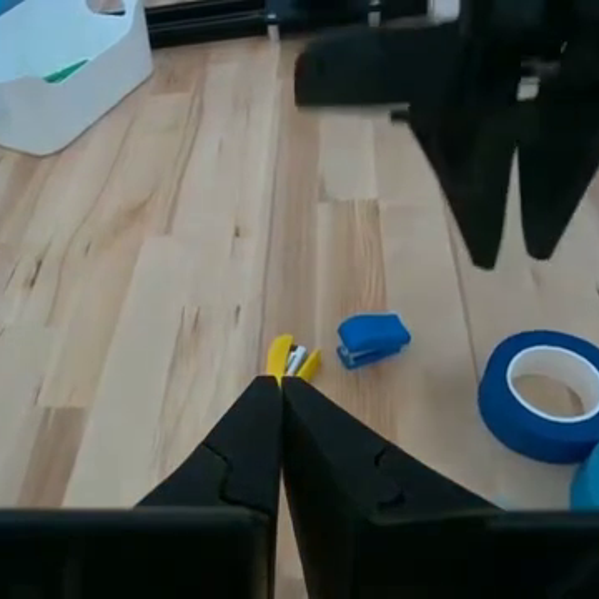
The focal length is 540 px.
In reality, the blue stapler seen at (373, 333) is 3 centimeters wide.
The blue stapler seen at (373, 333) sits 30 centimeters from the camera.
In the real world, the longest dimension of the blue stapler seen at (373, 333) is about 4 centimeters.
